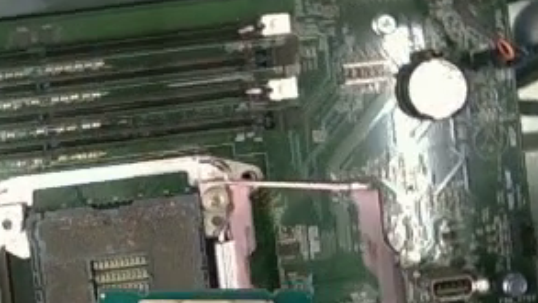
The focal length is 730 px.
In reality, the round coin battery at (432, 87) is 0.024 m wide.
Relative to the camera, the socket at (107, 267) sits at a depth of 0.246 m.
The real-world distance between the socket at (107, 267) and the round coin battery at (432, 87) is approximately 0.126 m.
